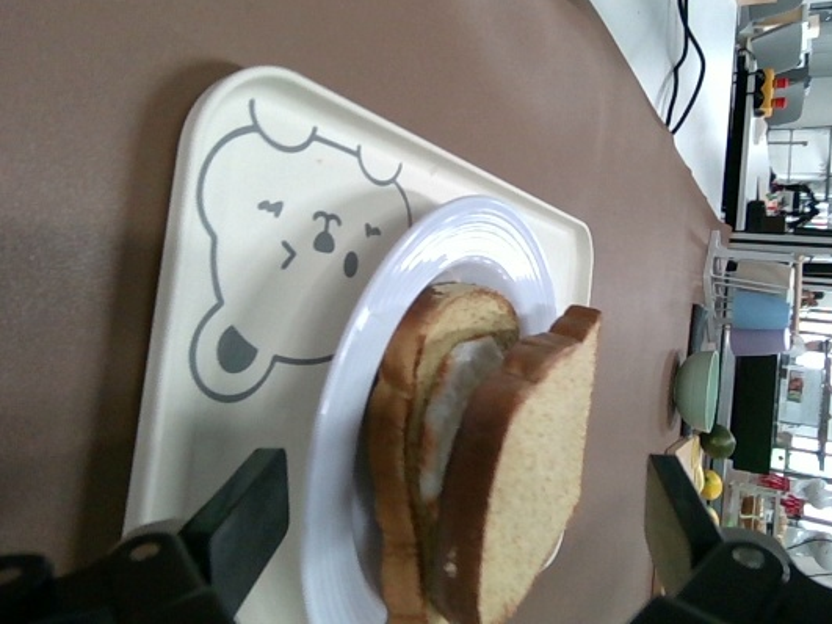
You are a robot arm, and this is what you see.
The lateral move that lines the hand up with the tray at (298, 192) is 7cm left.
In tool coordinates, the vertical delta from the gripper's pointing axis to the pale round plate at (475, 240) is 6cm up.
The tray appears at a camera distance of 23cm.
